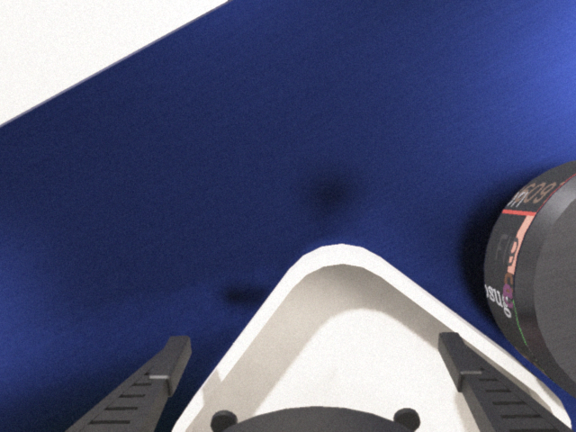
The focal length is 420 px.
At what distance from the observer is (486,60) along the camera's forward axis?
0.155m

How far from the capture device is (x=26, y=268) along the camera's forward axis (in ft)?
0.586

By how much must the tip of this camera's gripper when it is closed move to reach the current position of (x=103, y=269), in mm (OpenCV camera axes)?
(-83, -20, 39)

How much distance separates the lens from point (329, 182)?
164 mm

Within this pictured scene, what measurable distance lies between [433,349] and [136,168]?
0.136 meters

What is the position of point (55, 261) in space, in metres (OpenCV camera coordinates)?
(-0.094, 0.018, 0.177)

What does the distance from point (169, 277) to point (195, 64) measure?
0.278 ft

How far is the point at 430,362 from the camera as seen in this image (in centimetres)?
16.0

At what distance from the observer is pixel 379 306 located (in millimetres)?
161

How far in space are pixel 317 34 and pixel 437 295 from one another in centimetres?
11.1

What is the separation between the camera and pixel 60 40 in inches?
44.61

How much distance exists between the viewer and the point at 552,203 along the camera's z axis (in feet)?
0.410

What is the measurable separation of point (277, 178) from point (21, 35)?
4.195 feet

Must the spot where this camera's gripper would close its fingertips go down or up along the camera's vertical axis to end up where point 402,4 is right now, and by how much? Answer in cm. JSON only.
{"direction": "up", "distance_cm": 12.1}

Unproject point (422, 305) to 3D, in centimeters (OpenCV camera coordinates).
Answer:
(4.6, 3.1, 14.1)

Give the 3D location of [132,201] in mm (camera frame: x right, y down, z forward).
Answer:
(-62, -6, 172)

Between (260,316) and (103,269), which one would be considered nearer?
(260,316)

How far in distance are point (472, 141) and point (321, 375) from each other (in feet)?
0.354

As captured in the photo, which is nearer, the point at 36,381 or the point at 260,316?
the point at 260,316

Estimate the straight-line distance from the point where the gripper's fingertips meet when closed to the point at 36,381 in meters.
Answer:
0.123

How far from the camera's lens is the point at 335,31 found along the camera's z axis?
0.161m

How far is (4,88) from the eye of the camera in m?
1.156

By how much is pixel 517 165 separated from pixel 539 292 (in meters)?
0.054
